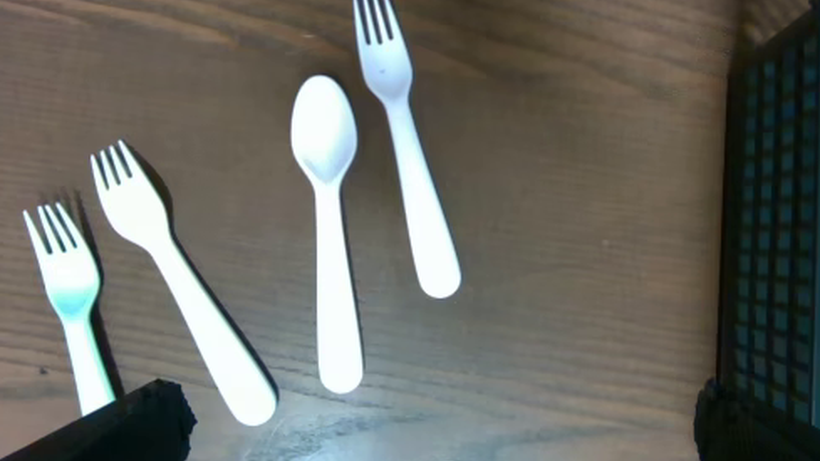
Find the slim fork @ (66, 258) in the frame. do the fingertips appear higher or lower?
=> The fingertips are lower in the frame.
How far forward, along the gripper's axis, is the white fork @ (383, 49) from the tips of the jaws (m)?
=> Estimated 0.226 metres.
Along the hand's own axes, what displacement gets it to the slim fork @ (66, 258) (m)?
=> The gripper should go 0.184 metres left, 0.063 metres down and 0.161 metres forward.
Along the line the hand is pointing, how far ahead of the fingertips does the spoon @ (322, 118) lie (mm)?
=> Around 201 millimetres forward.
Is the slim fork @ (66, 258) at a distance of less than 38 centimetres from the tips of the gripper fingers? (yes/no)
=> Yes.
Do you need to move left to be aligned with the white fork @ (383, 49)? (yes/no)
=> Yes.
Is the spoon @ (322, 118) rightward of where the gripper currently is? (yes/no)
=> No.
